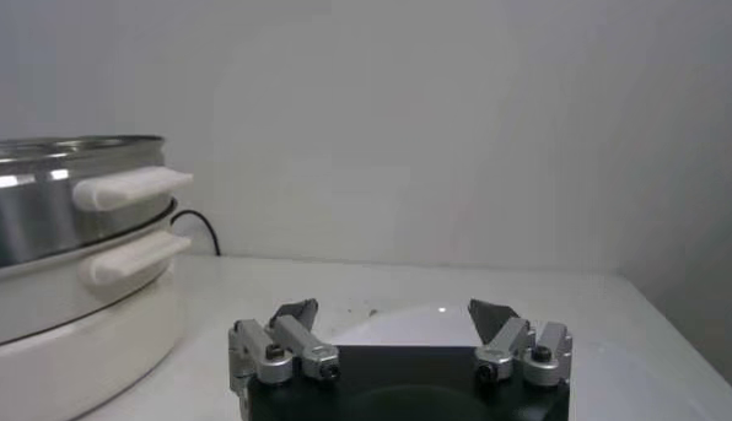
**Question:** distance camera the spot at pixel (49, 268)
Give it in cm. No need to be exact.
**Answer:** 30

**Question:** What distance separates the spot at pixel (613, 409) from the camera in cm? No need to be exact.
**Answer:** 31

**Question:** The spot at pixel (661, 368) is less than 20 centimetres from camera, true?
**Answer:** no

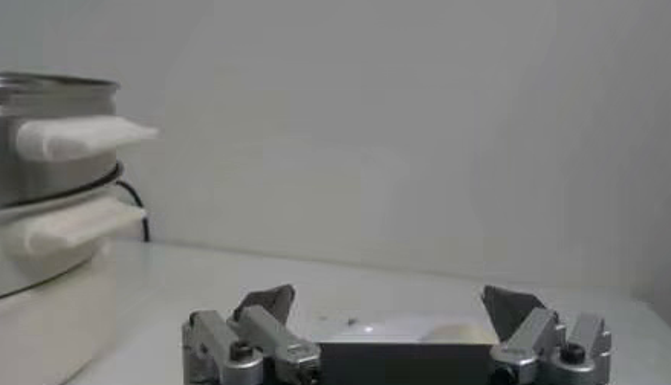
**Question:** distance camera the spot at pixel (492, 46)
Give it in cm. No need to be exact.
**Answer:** 56

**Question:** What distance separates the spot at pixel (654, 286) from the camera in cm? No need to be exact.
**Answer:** 57

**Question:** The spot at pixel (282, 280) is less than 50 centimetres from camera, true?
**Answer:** no

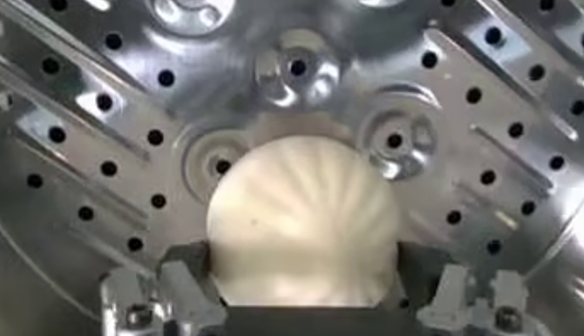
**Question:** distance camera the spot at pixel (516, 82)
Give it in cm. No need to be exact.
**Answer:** 22

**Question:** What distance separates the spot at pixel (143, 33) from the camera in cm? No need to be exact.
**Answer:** 21

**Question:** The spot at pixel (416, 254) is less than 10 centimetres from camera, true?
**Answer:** no

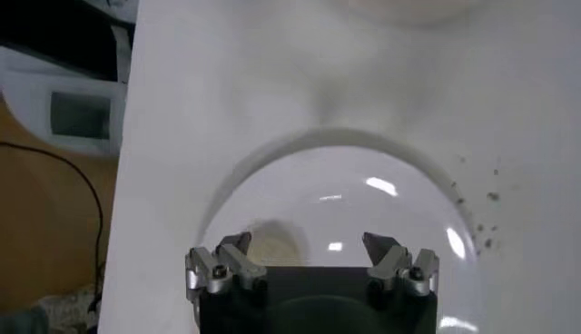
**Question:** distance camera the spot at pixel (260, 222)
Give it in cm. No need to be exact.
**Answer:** 34

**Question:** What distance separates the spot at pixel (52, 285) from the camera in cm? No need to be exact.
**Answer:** 102

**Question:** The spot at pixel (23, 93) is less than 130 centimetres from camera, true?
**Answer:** yes

